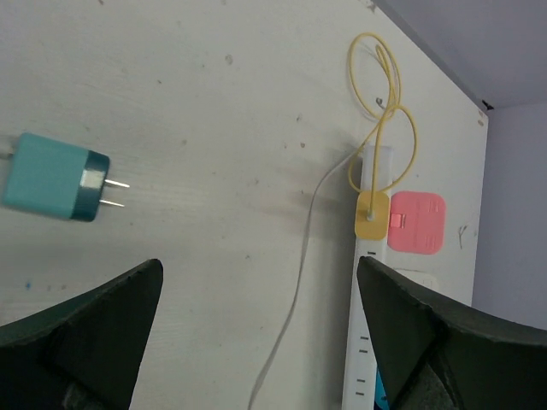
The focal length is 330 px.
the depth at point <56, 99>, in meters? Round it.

It's 0.20 m away.

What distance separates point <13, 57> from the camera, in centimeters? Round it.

I'd estimate 18 cm.

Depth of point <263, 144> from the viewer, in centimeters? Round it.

It's about 30 cm away.

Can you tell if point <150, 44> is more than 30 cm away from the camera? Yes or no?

No.

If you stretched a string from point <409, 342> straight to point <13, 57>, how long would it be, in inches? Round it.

Just about 9 in.

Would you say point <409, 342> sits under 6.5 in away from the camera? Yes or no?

Yes.

